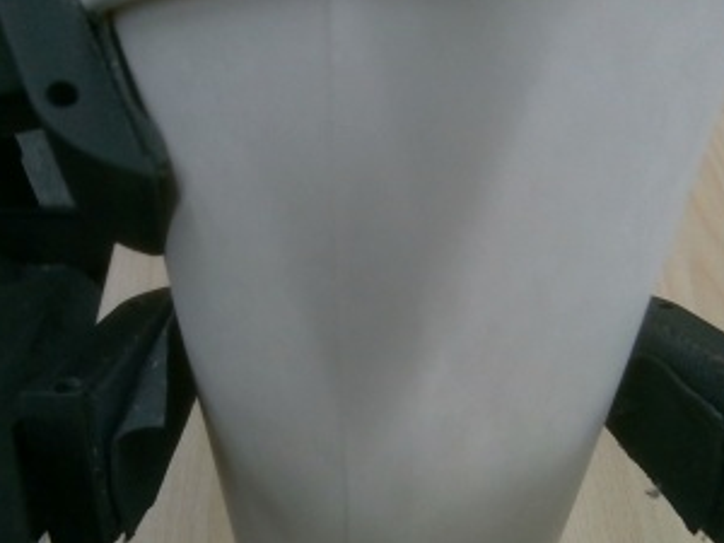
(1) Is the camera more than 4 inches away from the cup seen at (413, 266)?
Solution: No
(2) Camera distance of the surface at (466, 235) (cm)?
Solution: 5
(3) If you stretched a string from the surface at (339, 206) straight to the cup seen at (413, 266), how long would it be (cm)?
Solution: 1
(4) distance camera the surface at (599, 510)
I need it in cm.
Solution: 18
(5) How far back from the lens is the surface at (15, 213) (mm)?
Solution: 366
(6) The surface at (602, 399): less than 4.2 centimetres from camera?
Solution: No
